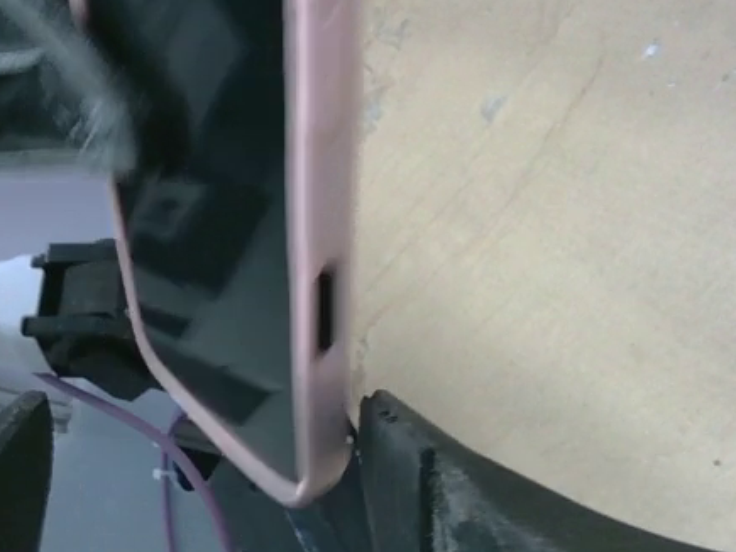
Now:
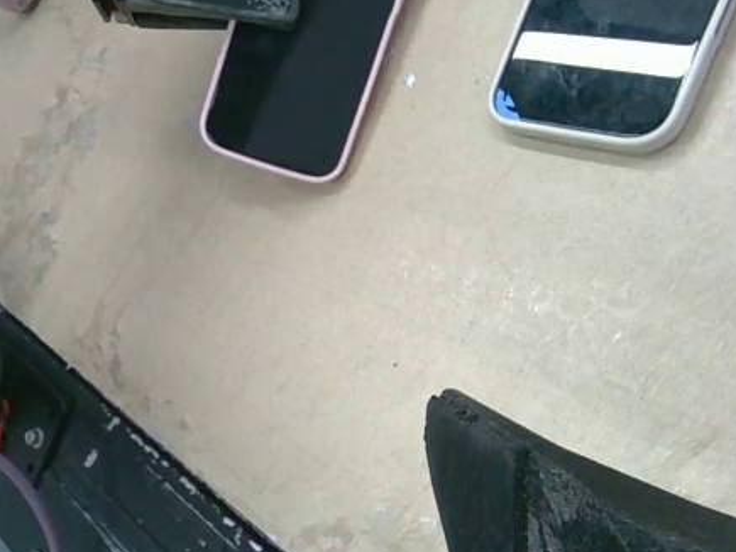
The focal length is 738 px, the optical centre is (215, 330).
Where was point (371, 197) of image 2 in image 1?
[722, 230]
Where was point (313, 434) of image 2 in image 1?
hidden
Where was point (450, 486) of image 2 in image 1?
on the gripper
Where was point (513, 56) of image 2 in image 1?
out of view
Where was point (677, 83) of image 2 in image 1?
out of view
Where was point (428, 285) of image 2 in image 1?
out of view
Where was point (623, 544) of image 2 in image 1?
on the gripper
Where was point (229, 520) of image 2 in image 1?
out of view
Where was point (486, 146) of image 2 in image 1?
out of view
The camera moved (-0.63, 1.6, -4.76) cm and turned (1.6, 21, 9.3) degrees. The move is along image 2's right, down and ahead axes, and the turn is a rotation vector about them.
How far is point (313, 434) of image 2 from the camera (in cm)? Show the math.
In image 1: hidden, so can't triangulate
Depth ≈ 35.6 cm
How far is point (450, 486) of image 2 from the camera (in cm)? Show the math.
In image 1: it moves with the camera, so can't triangulate
Depth ≈ 13.4 cm
